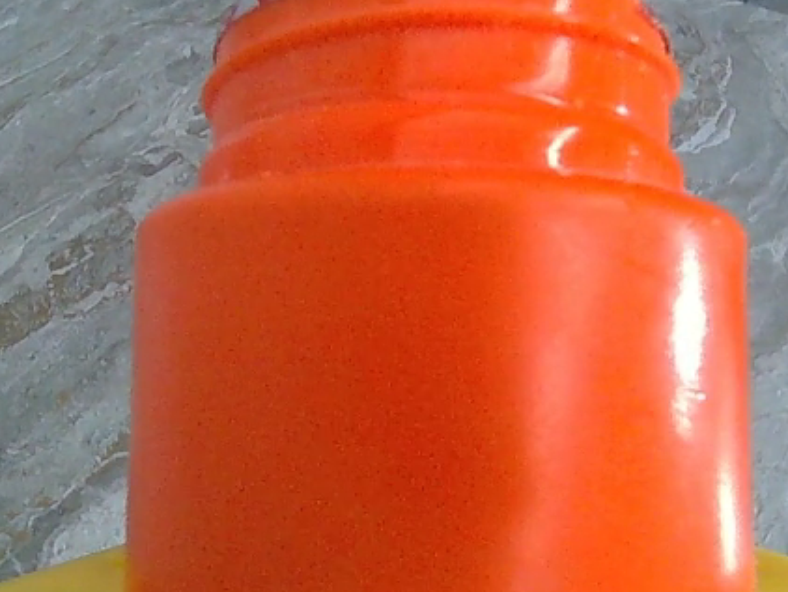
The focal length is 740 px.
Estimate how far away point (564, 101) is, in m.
0.056
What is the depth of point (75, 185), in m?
0.406
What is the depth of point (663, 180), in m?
0.061
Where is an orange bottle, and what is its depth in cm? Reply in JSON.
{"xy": [441, 497], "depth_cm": 4.9}
